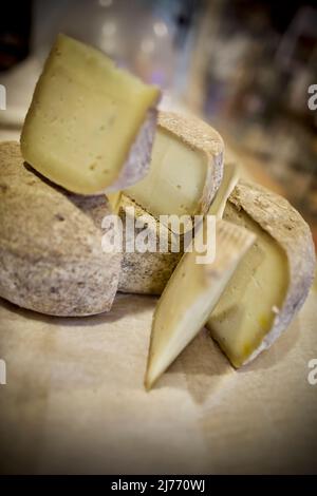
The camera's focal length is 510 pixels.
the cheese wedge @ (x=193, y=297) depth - 11.2 inches
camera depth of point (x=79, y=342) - 12.3 inches
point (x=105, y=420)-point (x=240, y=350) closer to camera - point (x=105, y=420)
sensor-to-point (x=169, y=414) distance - 11.4 inches
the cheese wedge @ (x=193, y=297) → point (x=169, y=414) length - 2.7 inches
